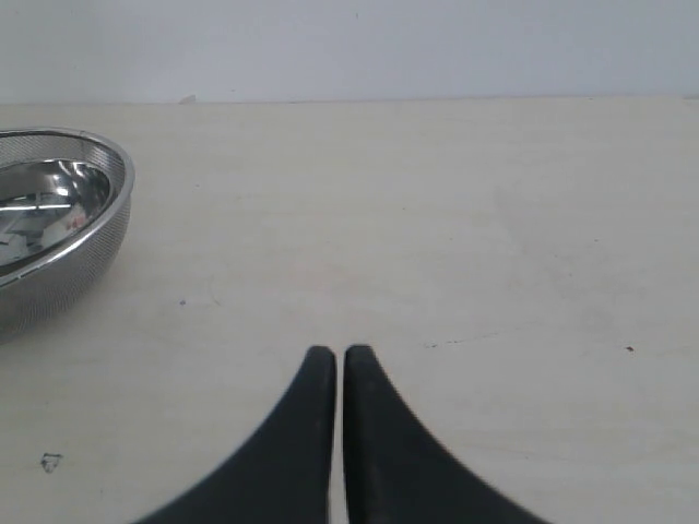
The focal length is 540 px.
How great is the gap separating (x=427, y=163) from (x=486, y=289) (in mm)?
188

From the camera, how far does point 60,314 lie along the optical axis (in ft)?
1.221

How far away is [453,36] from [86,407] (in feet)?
1.709

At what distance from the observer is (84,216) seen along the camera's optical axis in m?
0.388

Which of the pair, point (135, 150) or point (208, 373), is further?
point (135, 150)

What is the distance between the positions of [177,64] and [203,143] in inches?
5.18

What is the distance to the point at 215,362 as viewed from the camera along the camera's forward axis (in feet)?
1.098

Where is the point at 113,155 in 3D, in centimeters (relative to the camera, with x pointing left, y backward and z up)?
(17.5, -40.4, 6.3)

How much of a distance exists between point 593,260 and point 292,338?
9.10 inches

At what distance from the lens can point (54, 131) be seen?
0.440 m

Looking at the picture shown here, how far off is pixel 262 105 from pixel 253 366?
41.3 cm

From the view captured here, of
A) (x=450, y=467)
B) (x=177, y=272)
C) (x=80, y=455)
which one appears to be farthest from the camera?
(x=177, y=272)

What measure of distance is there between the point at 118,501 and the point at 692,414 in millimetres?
304

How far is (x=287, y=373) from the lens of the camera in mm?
326

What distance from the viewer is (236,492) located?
0.211 ft

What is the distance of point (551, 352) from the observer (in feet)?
1.094

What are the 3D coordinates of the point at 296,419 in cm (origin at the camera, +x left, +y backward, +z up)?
(0.8, -8.3, -2.8)

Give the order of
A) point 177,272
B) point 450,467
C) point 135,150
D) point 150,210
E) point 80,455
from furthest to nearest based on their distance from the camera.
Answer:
point 135,150 > point 150,210 > point 177,272 > point 80,455 > point 450,467

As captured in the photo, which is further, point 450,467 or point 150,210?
point 150,210

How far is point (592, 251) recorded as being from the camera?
0.412 meters

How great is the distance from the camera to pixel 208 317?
36.8 cm

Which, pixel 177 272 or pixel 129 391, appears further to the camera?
pixel 177 272

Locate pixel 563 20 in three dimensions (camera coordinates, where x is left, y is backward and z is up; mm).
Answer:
(-237, -600, 243)
